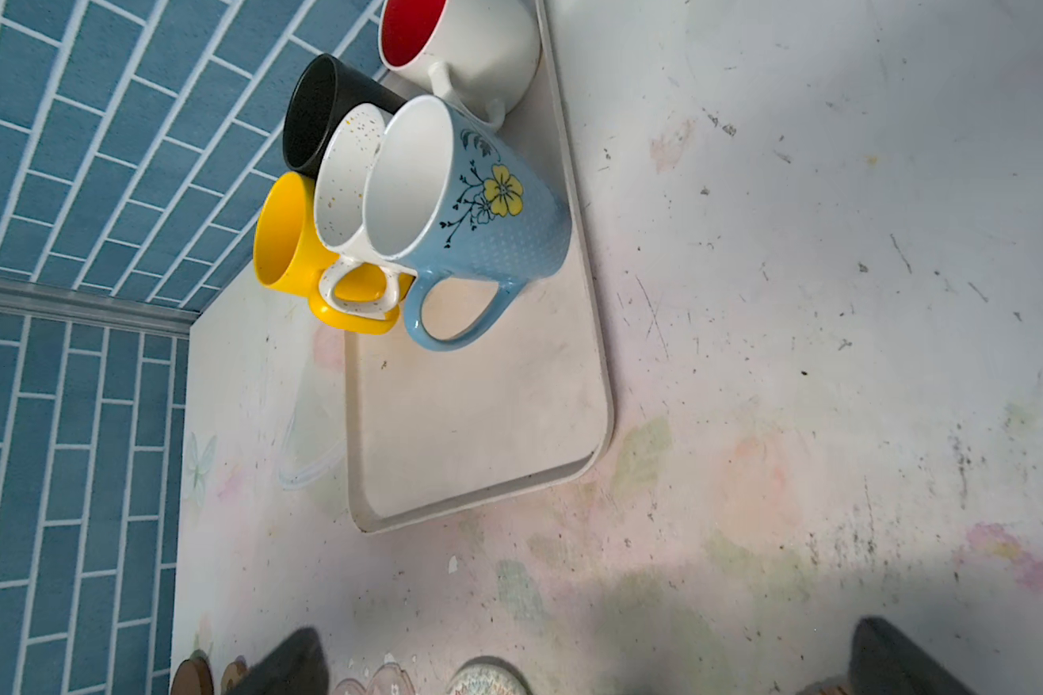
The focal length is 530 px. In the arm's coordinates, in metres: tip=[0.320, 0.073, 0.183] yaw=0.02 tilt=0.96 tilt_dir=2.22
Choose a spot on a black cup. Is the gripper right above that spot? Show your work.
Black cup: pixel (334, 86)
Where the gripper would land: (842, 558)
Offset right in the image ~ -0.287 m
Offset up in the image ~ 0.298 m
Image right, in the arm's axes = (cos(yaw), sin(yaw)) = (cos(0.02), sin(0.02)) = (1.000, 0.020)
Image up, in the arm's axes = (-sin(yaw), cos(yaw)) = (-0.020, 1.000)
Move = offset right * image right + offset up * image up = -0.287 * (1.000, 0.020) + 0.298 * (-0.020, 1.000) = (-0.293, 0.292) m
New position = tip + move = (0.320, 0.073) + (-0.293, 0.292) = (0.027, 0.365) m
Length of the move = sqrt((-0.293)**2 + 0.292**2) = 0.414 m
Lined up (within 0.02 m)? 0.414 >= 0.02, so no
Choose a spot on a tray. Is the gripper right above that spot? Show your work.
Tray: pixel (482, 423)
Where the gripper would land: (842, 558)
Offset right in the image ~ -0.221 m
Offset up in the image ~ 0.068 m
Image right, in the arm's axes = (cos(yaw), sin(yaw)) = (cos(0.02), sin(0.02)) = (1.000, 0.020)
Image up, in the arm's axes = (-sin(yaw), cos(yaw)) = (-0.020, 1.000)
Move = offset right * image right + offset up * image up = -0.221 * (1.000, 0.020) + 0.068 * (-0.020, 1.000) = (-0.222, 0.064) m
New position = tip + move = (0.320, 0.073) + (-0.222, 0.064) = (0.098, 0.137) m
Length of the move = sqrt((-0.222)**2 + 0.064**2) = 0.231 m
Lined up (within 0.02 m)? 0.231 >= 0.02, so no
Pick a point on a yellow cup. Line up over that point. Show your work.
Yellow cup: pixel (280, 238)
Where the gripper would land: (842, 558)
Offset right in the image ~ -0.350 m
Offset up in the image ~ 0.203 m
Image right, in the arm's axes = (cos(yaw), sin(yaw)) = (cos(0.02), sin(0.02)) = (1.000, 0.020)
Image up, in the arm's axes = (-sin(yaw), cos(yaw)) = (-0.020, 1.000)
Move = offset right * image right + offset up * image up = -0.350 * (1.000, 0.020) + 0.203 * (-0.020, 1.000) = (-0.354, 0.196) m
New position = tip + move = (0.320, 0.073) + (-0.354, 0.196) = (-0.034, 0.269) m
Length of the move = sqrt((-0.354)**2 + 0.196**2) = 0.405 m
Lined up before moving (within 0.02 m)? 0.405 >= 0.02, so no
